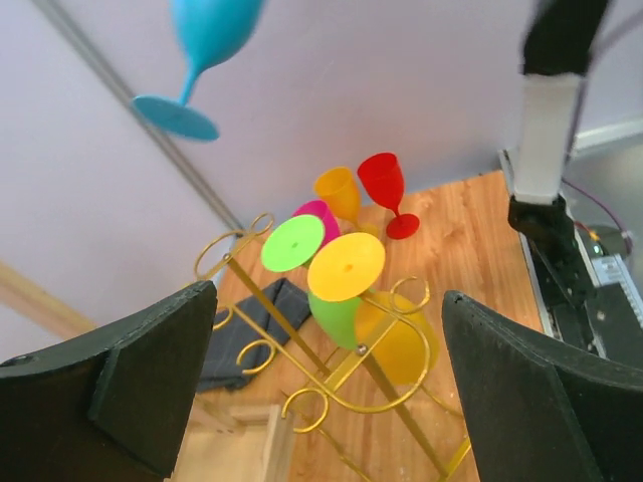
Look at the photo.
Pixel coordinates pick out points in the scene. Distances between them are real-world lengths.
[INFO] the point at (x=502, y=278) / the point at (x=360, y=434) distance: 34.3 cm
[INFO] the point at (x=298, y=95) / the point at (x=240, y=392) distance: 61.6 cm
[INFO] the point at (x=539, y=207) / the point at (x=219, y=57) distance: 45.6 cm
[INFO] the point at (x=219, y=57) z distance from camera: 34.2 cm
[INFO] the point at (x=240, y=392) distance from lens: 74.0 cm
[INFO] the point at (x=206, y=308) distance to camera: 13.9 cm
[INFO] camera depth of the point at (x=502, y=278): 65.9 cm
